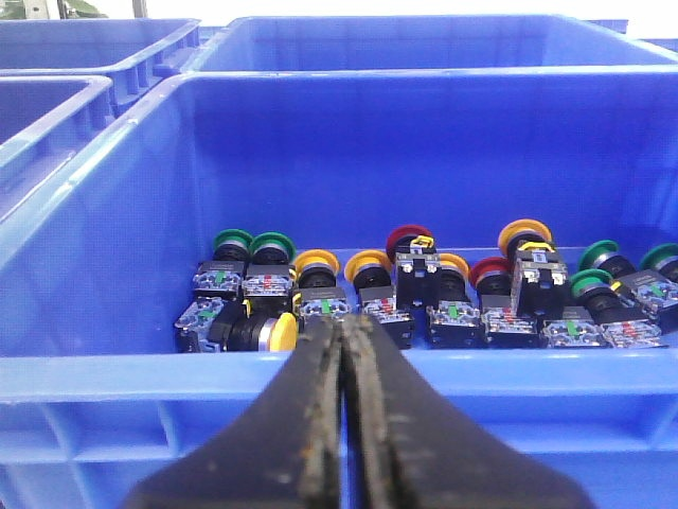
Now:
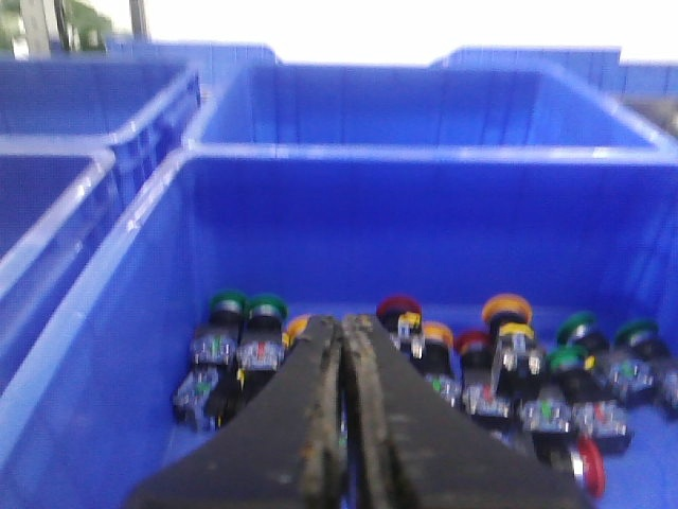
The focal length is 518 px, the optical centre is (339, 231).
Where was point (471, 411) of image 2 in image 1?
[491, 332]
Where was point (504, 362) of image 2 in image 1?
[525, 276]
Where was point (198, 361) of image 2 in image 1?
[202, 289]
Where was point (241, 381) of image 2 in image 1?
[247, 307]
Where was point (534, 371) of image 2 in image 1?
[558, 281]
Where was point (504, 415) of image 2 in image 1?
[527, 332]
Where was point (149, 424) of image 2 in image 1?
[151, 340]
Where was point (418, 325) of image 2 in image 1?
[432, 247]
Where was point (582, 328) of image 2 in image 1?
[604, 255]
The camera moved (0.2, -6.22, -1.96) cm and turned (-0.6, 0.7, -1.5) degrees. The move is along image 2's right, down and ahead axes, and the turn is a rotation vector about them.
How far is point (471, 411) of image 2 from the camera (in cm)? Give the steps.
In image 1: (491, 332)
Lens distortion: small
Corrected for the turn = (491, 332) rotated by (0.6, -0.7, 1.5) degrees = (481, 330)
Parallax in y = 330 - 411 = -81 px
Pixels from centre = 330 - 231 = 99 px
Depth = (focal length * move down - pixels from centre * move ahead) / parallax = (518 * (-6.22) - 99 * (-1.96)) / (-81) = (-3221.96 - (-194.04)) / (-81) = -3027.92 / (-81) = 37.4 cm
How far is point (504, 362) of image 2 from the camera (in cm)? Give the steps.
In image 1: (525, 276)
Lens distortion: small
Corrected for the turn = (525, 276) rotated by (0.6, -0.7, 1.5) degrees = (517, 275)
Parallax in y = 275 - 362 = -87 px
Pixels from centre = 275 - 231 = 44 px
Depth = (focal length * move down - pixels from centre * move ahead) / parallax = (518 * (-6.22) - 44 * (-1.96)) / (-87) = (-3221.96 - (-86.24)) / (-87) = -3135.72 / (-87) = 36.0 cm
